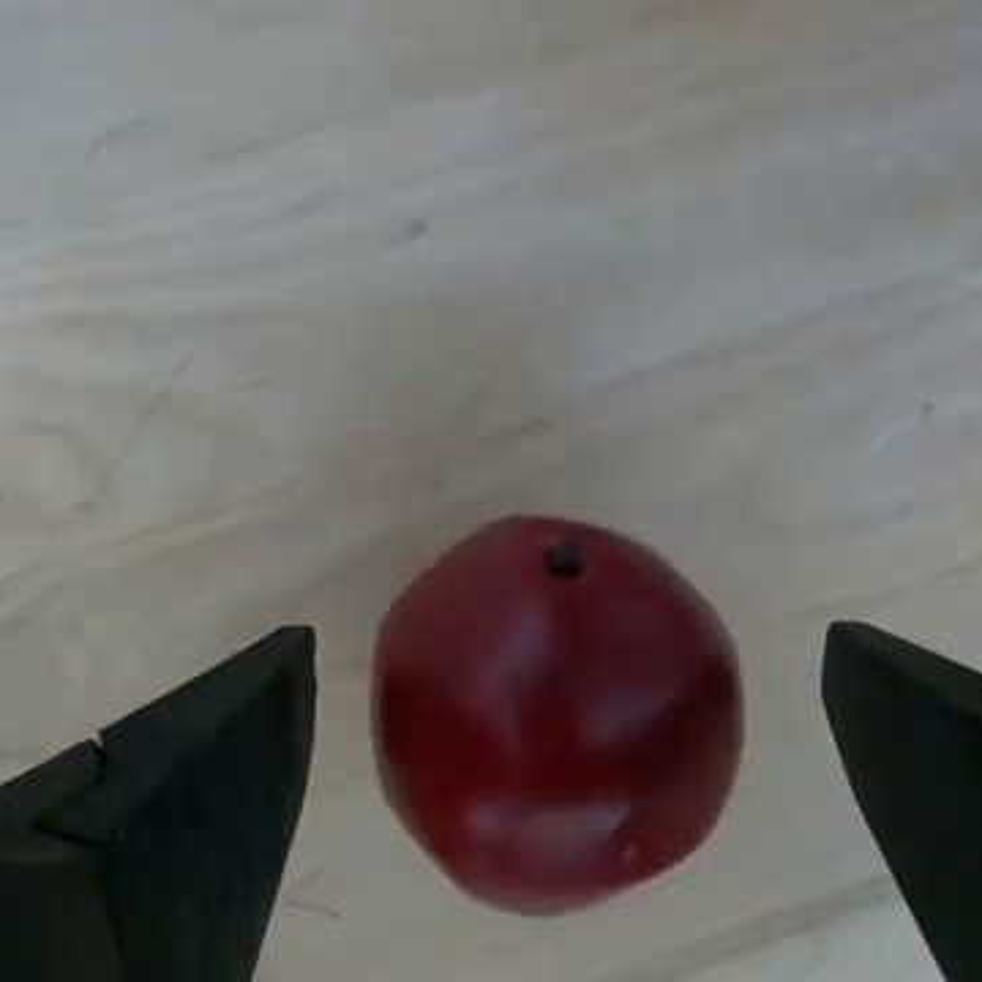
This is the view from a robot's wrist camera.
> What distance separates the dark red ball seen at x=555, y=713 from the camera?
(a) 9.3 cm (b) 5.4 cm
a
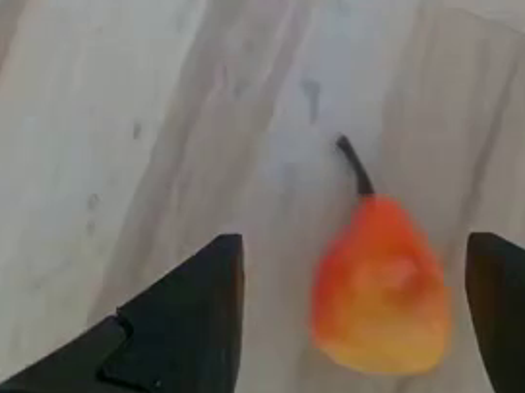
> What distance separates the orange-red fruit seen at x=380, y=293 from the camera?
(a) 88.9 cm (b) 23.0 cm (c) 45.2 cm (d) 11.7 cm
d
